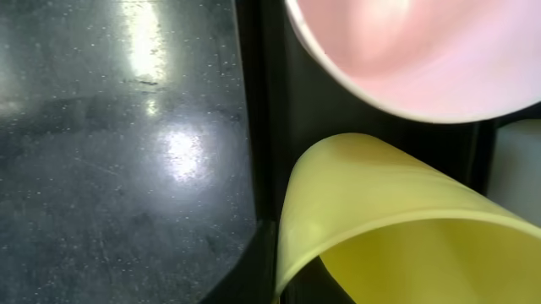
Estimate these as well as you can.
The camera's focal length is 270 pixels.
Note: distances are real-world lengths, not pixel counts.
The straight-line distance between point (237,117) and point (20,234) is 142 millimeters.
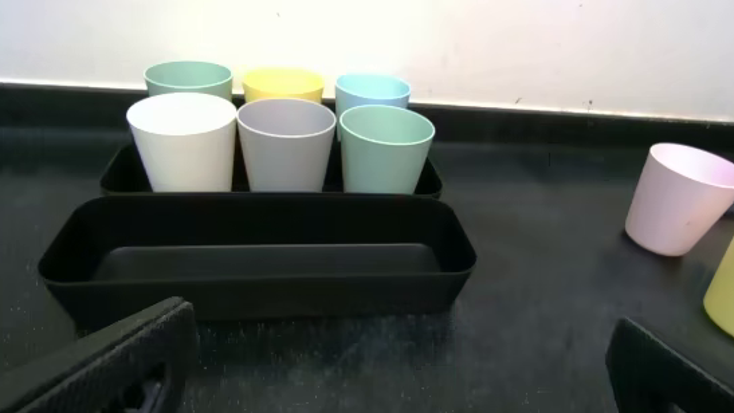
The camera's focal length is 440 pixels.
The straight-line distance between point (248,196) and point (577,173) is 390 millimeters.
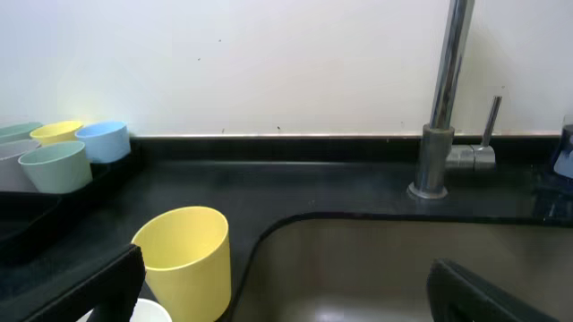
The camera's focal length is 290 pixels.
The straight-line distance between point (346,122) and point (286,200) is 174 millimeters.
